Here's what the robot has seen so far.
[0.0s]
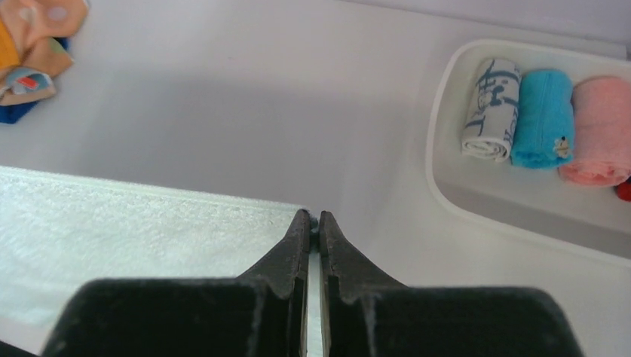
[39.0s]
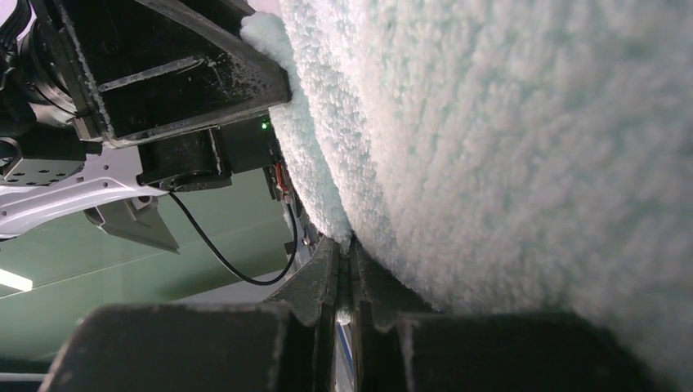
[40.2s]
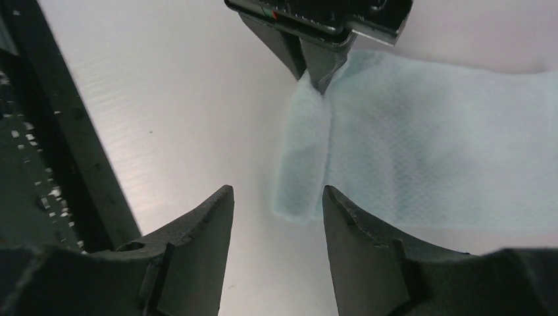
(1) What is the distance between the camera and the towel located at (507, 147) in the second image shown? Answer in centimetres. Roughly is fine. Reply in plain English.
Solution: That's 6 centimetres.
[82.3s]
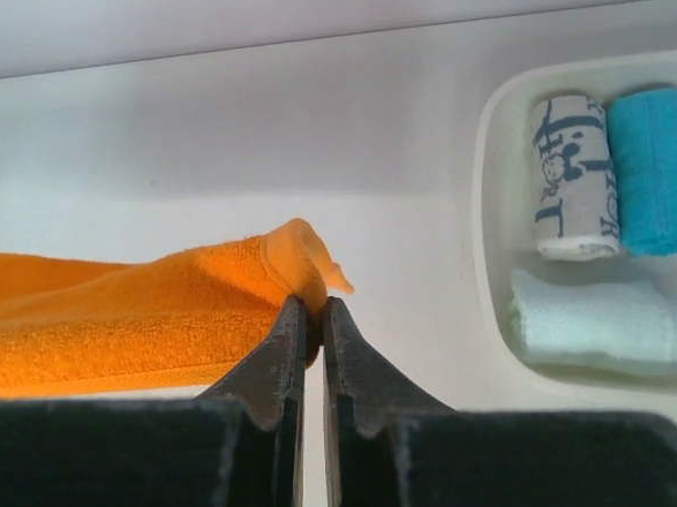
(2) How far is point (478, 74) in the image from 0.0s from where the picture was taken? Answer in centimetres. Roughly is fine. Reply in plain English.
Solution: Estimated at 47 centimetres.
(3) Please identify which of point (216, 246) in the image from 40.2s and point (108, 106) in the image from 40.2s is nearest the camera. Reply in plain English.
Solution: It's point (216, 246) in the image from 40.2s.
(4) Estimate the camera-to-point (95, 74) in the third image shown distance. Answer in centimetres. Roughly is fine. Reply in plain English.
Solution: 18 centimetres.
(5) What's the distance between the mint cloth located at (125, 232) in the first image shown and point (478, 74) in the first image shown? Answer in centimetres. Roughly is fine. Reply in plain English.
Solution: The distance is about 48 centimetres.
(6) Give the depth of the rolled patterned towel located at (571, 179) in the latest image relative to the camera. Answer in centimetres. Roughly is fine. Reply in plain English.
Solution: Its depth is about 41 centimetres.
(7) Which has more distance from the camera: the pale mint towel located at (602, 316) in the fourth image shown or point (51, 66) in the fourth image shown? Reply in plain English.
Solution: Point (51, 66) in the fourth image shown is farther.
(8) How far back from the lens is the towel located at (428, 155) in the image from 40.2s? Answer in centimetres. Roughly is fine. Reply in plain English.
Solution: Its depth is about 21 centimetres.
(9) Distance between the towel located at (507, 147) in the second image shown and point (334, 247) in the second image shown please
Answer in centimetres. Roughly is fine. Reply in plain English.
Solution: Straight line: 8 centimetres.
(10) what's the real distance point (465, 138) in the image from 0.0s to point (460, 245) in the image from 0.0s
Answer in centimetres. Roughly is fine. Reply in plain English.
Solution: That's roughly 15 centimetres.
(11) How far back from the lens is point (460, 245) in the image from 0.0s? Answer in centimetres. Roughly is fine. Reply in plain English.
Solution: 43 centimetres from the camera.
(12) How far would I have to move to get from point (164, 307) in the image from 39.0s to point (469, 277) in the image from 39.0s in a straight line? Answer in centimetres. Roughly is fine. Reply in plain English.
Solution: The distance is about 6 centimetres.
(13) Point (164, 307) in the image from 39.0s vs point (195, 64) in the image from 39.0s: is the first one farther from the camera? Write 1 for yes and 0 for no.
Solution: 0
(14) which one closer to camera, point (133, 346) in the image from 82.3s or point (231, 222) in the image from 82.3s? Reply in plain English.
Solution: I'd say point (133, 346) in the image from 82.3s.
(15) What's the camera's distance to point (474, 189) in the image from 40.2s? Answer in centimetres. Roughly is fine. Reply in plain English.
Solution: The depth is 21 centimetres.
